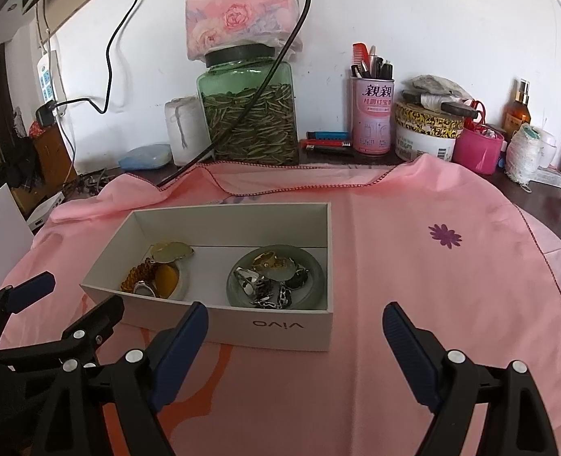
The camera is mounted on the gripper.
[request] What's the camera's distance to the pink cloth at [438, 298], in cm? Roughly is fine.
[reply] 15 cm.
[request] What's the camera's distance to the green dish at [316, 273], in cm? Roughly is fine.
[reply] 18 cm.
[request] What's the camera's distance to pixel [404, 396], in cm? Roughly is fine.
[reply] 11 cm.
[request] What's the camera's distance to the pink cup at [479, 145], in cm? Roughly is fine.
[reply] 27 cm.
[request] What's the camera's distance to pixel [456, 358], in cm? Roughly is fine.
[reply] 6 cm.
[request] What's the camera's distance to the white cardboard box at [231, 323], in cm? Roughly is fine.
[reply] 13 cm.
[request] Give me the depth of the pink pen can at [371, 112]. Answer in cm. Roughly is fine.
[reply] 31 cm.
